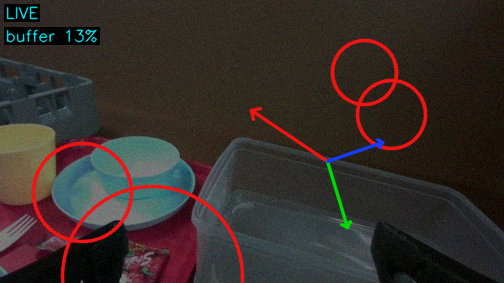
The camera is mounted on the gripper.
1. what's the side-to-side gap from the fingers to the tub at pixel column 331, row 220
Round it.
right: 12 centimetres
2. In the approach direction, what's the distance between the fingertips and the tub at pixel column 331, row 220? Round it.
~22 centimetres
